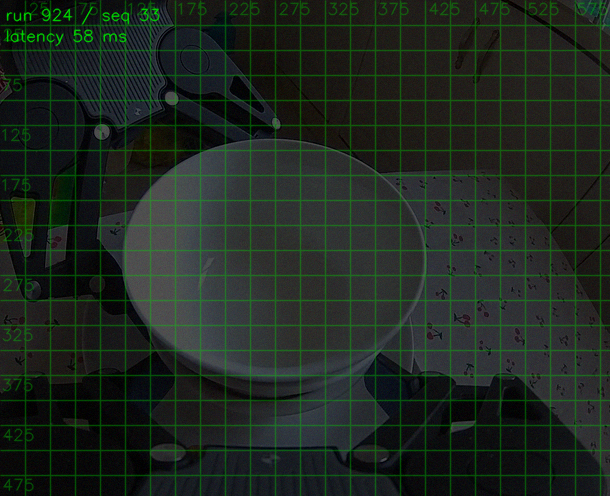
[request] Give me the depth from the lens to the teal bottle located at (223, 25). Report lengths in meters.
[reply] About 1.241 m.
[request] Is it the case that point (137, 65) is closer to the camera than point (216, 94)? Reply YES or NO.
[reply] YES
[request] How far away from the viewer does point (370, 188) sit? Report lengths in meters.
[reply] Somewhere near 0.136 m.
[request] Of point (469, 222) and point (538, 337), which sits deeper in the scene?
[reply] I think point (469, 222).
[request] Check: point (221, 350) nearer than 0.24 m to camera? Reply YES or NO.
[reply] YES
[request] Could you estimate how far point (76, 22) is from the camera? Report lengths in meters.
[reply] Roughly 0.094 m from the viewpoint.
